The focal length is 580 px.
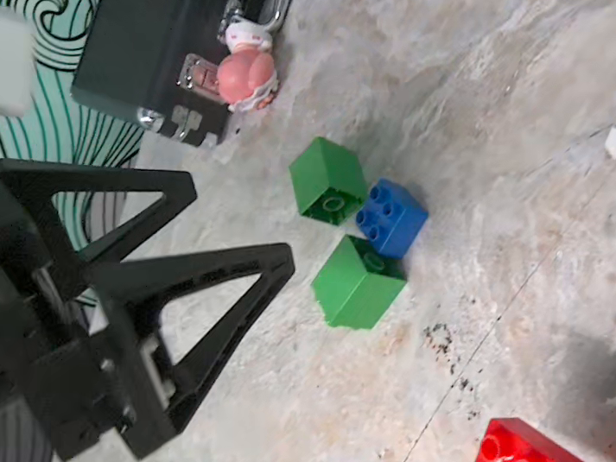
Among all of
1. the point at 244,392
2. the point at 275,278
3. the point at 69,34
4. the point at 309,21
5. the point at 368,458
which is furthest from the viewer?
the point at 69,34

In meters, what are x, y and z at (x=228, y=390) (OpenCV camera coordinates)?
(-0.050, 0.108, 0.454)

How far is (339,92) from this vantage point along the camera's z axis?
1.423 ft

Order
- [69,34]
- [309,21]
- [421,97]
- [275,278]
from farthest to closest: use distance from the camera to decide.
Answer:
[69,34]
[309,21]
[421,97]
[275,278]

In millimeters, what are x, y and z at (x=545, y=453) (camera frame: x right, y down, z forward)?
(85, 76, 196)

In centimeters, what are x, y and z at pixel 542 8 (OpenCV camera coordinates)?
(13.1, -11.7, 30.6)

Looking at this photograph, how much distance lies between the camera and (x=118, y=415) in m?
0.242

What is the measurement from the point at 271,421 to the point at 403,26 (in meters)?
0.263

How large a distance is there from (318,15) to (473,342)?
29.3cm

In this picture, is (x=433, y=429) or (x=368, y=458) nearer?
(x=433, y=429)

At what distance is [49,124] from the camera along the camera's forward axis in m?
0.717

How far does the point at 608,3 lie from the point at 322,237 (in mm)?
227

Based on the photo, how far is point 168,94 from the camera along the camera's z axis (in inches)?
20.83

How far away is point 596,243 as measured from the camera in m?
0.250

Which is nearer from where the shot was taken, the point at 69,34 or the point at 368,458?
the point at 368,458

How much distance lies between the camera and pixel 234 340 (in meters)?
0.259

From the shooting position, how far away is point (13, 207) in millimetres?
255

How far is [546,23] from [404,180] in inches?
4.73

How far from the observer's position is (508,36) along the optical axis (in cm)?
32.1

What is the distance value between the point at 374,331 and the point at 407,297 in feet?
0.099

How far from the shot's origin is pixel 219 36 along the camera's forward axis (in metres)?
0.538

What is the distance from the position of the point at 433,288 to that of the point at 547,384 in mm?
88

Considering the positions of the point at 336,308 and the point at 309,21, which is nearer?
the point at 336,308
